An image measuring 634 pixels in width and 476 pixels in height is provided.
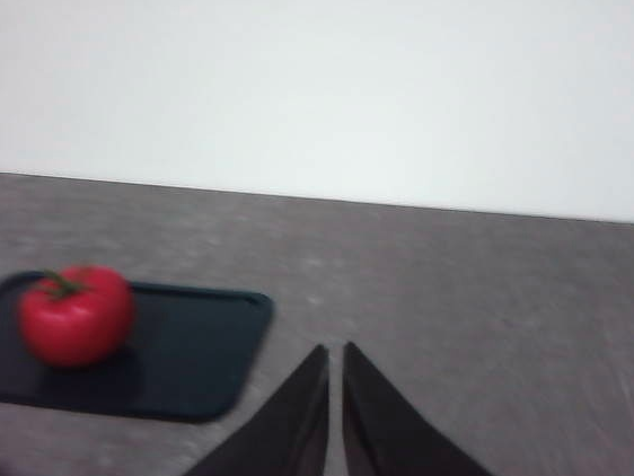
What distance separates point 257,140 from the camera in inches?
28.81

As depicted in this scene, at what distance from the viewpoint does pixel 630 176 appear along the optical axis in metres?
0.687

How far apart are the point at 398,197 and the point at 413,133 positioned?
0.315 feet

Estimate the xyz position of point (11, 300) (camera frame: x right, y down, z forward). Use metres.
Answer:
(-0.284, 0.058, 0.485)

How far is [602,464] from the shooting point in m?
0.338

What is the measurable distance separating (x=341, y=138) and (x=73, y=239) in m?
0.365

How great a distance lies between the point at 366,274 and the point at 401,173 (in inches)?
8.87

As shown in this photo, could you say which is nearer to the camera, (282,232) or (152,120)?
(282,232)

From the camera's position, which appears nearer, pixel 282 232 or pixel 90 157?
pixel 282 232

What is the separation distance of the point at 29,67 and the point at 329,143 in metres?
0.434

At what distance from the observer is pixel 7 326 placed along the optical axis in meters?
0.449

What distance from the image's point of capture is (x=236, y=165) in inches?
29.58

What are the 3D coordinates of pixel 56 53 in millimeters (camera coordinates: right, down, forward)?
(-358, -255, 717)

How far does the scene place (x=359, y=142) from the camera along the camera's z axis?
714mm

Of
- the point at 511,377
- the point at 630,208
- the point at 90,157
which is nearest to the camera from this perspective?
the point at 511,377

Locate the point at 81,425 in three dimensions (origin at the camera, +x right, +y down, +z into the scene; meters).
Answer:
(-0.161, 0.129, 0.356)

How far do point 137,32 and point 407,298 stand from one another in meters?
0.505

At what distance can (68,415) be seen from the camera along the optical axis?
1.195ft

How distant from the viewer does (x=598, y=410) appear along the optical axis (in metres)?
0.383

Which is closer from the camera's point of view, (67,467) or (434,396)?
(67,467)

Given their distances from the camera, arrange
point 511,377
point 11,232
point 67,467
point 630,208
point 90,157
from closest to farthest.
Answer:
point 67,467 < point 511,377 < point 11,232 < point 630,208 < point 90,157

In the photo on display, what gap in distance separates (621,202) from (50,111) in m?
0.824

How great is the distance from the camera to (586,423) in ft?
1.216
